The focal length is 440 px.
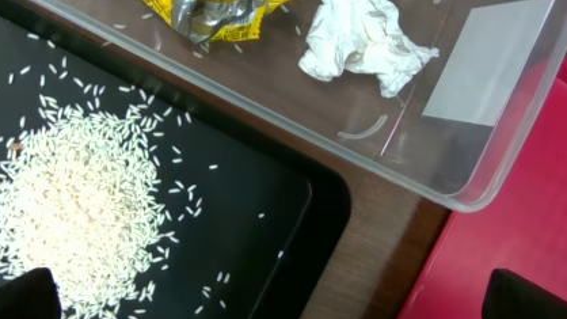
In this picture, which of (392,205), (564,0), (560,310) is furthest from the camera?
(392,205)

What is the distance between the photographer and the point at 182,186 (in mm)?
273

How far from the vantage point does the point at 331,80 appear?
0.294 m

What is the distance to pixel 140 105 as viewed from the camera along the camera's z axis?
0.259 m

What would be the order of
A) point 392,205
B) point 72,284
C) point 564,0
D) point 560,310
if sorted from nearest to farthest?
point 560,310 < point 564,0 < point 72,284 < point 392,205

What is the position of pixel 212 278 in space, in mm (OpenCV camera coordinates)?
(-46, 77, 287)

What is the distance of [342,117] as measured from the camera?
0.301 m

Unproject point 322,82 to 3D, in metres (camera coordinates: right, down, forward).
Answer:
(0.026, -0.052, 0.293)

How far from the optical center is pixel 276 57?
281mm

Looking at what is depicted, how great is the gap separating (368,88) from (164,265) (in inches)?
6.97

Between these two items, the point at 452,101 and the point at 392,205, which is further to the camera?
the point at 392,205

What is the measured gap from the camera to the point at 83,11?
0.243 metres

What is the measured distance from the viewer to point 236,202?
0.936 ft

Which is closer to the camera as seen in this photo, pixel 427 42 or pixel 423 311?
pixel 427 42

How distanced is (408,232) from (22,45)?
0.922 ft

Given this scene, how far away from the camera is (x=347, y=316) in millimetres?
325

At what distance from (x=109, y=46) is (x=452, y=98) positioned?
8.16 inches

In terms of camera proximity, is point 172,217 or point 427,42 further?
point 427,42

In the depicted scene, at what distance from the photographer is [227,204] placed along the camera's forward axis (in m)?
0.284

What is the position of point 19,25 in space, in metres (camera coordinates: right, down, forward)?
(-0.145, -0.074, 0.233)

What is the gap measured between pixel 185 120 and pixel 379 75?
0.412ft

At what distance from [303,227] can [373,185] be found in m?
0.061

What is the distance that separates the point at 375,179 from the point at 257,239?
0.309ft
